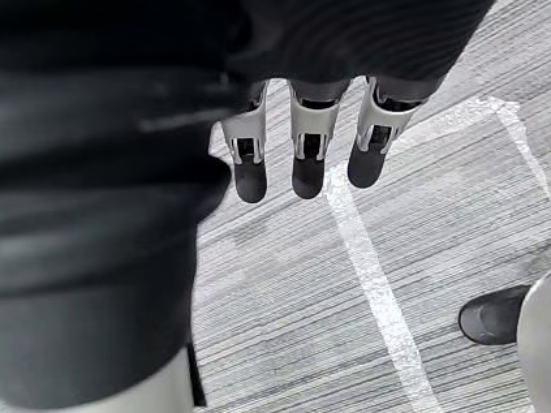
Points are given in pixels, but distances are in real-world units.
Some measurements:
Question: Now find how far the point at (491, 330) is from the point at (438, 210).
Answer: 17.2 cm

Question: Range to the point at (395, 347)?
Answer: 55.5 cm

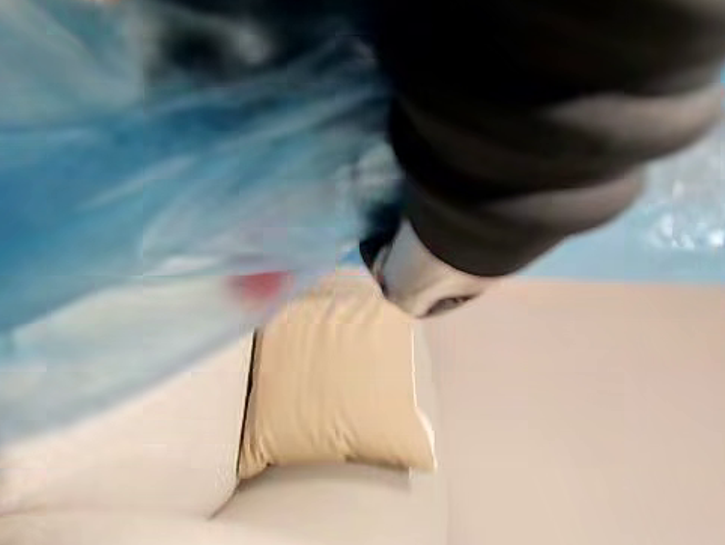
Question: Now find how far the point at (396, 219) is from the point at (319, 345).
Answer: 77.1 cm

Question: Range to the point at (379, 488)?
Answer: 82.6 cm

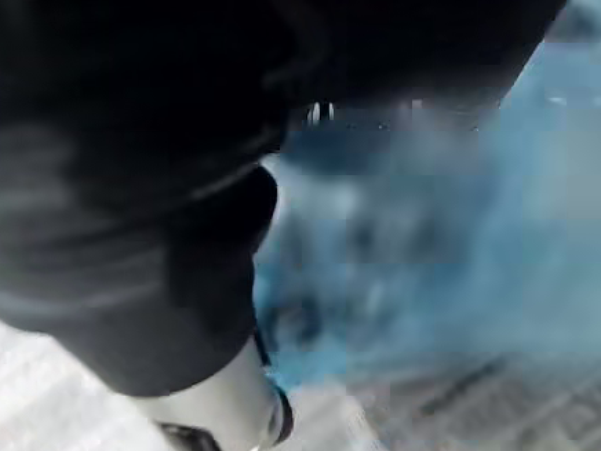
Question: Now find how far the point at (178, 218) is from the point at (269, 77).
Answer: 3.6 cm

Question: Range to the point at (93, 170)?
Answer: 7.1 cm

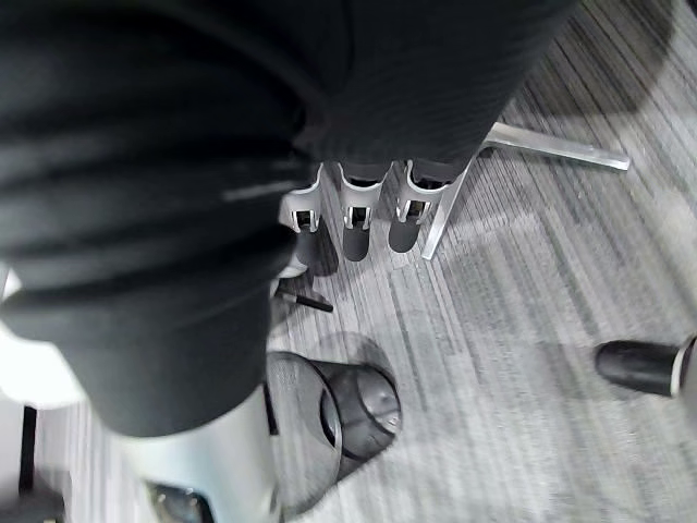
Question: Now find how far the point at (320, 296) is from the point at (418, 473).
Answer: 39.8 cm

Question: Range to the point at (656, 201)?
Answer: 47.6 cm

